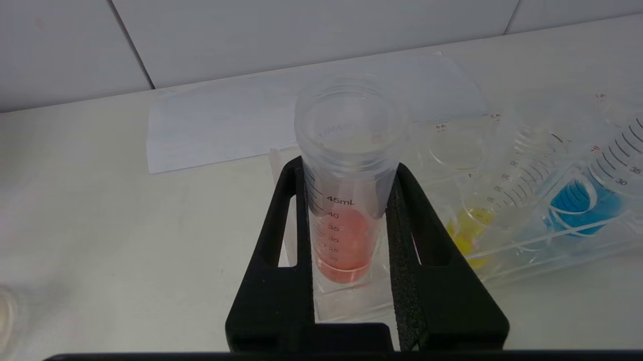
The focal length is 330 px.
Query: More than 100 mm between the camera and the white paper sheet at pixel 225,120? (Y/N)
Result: Y
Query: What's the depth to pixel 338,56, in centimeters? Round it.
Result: around 35 cm
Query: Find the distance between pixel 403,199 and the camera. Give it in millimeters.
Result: around 104 mm
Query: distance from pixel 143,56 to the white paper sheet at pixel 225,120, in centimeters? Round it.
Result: around 10 cm
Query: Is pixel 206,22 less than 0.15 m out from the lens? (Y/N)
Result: N
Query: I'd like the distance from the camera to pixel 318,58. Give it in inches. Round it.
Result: around 14 in
